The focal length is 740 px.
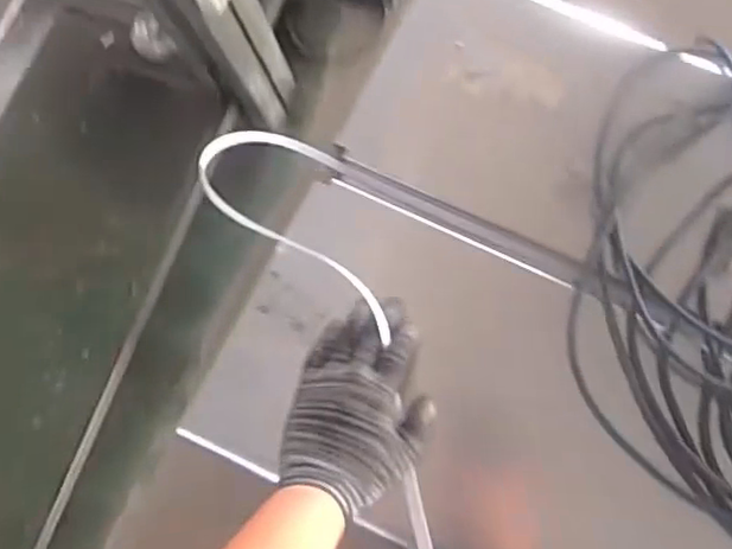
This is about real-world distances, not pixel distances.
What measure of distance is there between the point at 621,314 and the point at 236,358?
360 mm

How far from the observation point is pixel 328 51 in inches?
60.77

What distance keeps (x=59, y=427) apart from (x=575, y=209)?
1143 millimetres

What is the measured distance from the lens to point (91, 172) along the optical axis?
157.3 centimetres

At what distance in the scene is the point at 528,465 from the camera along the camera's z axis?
1.17m

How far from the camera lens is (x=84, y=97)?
1.61m

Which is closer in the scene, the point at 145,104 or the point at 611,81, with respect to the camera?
the point at 611,81

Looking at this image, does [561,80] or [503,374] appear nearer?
[561,80]

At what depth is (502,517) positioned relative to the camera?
4.000 ft

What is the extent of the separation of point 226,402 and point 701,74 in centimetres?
55.8

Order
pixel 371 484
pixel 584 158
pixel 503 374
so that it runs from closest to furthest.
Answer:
pixel 371 484 < pixel 584 158 < pixel 503 374

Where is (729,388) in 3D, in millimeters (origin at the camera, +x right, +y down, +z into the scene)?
(328, 101, 646)

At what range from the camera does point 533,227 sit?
0.73m

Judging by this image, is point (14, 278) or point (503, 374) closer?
point (503, 374)

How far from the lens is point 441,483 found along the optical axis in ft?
4.25

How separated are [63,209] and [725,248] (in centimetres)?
129.7

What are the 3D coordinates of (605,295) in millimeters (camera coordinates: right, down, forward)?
(229, 19, 685)

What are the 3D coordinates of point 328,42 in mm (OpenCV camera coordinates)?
(-74, -490, 1527)

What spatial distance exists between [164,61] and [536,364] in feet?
2.85

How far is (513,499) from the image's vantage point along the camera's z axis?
1203 mm

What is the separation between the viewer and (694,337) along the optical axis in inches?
26.13

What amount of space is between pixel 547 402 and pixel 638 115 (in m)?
0.56

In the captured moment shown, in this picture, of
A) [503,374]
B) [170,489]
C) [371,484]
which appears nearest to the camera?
[371,484]
